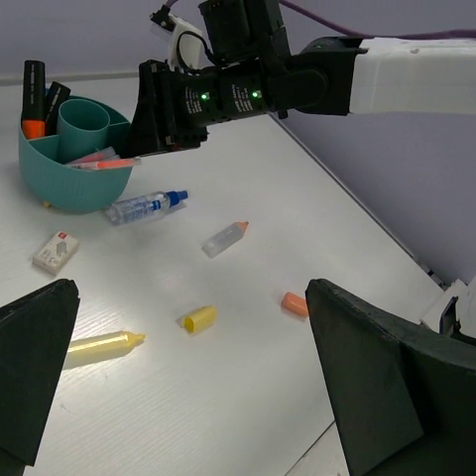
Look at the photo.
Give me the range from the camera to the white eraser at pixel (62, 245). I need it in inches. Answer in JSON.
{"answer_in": 18.6}
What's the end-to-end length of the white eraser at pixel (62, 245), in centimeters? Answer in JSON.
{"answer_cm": 5.2}
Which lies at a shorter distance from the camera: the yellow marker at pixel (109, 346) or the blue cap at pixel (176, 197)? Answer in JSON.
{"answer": "yellow marker"}
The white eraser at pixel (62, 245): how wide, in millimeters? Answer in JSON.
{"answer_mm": 33}
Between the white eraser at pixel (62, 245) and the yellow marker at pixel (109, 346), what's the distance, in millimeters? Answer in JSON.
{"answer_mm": 139}
